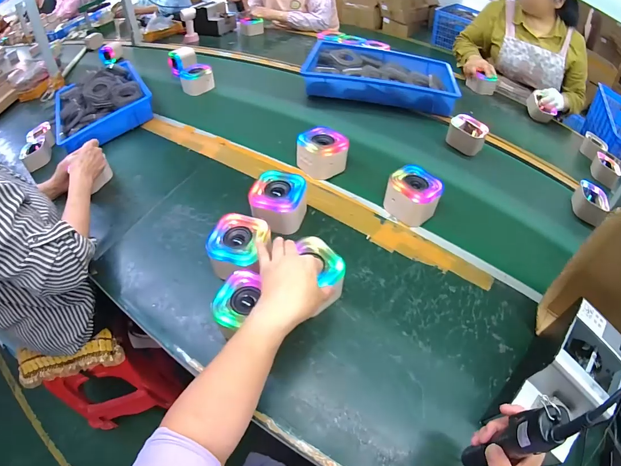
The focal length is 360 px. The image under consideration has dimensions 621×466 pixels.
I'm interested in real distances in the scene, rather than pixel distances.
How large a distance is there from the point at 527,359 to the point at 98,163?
890mm

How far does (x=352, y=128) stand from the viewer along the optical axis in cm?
86.5

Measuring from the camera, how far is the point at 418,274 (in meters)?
0.58

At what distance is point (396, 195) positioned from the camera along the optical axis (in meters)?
0.63

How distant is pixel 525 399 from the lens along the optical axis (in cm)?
35.7

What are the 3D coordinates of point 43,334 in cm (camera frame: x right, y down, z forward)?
(-55.5, 19.9, 55.9)

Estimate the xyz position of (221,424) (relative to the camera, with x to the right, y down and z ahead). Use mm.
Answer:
(-95, 205, 332)

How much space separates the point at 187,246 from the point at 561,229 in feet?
2.71

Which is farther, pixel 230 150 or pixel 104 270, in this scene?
pixel 230 150

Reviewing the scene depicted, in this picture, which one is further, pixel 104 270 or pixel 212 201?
pixel 212 201

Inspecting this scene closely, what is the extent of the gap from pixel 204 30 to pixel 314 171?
3.541 feet

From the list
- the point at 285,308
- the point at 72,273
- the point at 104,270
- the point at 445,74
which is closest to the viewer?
the point at 285,308

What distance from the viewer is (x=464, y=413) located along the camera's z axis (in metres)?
0.43

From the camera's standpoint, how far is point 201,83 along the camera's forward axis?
3.093 ft

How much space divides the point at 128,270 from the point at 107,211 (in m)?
0.19

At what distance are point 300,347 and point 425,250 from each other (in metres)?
0.28

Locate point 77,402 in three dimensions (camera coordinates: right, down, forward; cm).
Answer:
(-70.0, 49.6, 80.0)

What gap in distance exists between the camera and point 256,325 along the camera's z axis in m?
0.38

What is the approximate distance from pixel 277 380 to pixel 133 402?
75.5cm

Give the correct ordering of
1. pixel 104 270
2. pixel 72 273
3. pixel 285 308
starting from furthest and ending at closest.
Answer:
1. pixel 104 270
2. pixel 72 273
3. pixel 285 308

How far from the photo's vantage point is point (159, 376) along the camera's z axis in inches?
37.56

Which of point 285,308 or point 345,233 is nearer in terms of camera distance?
point 285,308

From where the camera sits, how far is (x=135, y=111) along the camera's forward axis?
83.4 centimetres
